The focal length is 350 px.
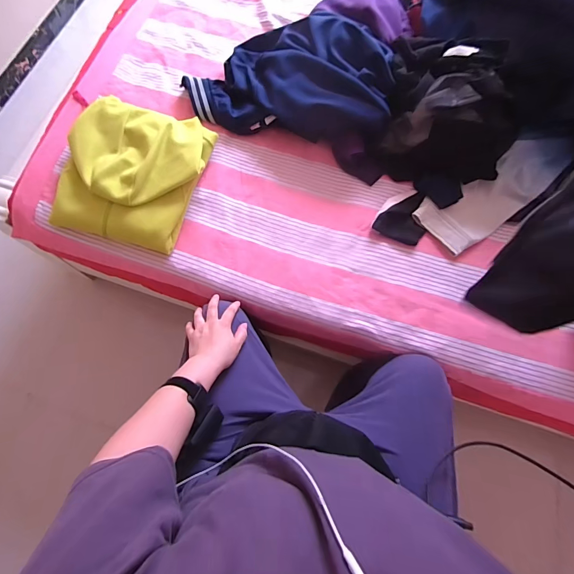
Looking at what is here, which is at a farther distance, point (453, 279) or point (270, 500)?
point (453, 279)

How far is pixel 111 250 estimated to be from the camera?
0.731m

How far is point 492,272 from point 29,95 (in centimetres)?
191.1

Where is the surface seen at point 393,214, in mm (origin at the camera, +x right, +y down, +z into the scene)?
(226, -164, 771)

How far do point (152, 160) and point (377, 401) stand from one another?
64.0cm

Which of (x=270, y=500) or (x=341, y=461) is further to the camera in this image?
(x=341, y=461)

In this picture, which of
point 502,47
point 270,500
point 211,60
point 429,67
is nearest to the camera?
point 270,500

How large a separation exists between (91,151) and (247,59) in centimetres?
44.9

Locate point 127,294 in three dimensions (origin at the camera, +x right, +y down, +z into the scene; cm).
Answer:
(-69.1, 2.3, 141.4)

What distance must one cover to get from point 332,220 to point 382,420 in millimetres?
405

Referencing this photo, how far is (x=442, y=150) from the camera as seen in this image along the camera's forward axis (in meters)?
0.745

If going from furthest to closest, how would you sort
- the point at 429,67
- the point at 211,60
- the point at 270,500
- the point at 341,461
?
the point at 211,60 > the point at 429,67 > the point at 341,461 > the point at 270,500

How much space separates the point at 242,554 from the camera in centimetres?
26.2

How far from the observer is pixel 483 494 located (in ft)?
3.578

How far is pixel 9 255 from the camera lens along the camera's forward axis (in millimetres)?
1524

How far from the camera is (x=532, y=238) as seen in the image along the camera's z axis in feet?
1.948

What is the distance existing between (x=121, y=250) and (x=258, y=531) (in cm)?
61.9

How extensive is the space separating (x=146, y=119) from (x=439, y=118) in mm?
618

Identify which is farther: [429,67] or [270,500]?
[429,67]

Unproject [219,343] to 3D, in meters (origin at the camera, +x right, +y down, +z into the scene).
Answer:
(-0.120, 0.092, 0.592)

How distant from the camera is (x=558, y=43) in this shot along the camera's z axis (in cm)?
62.6

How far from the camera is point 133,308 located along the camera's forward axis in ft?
4.881

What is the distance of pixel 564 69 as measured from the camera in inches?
26.00
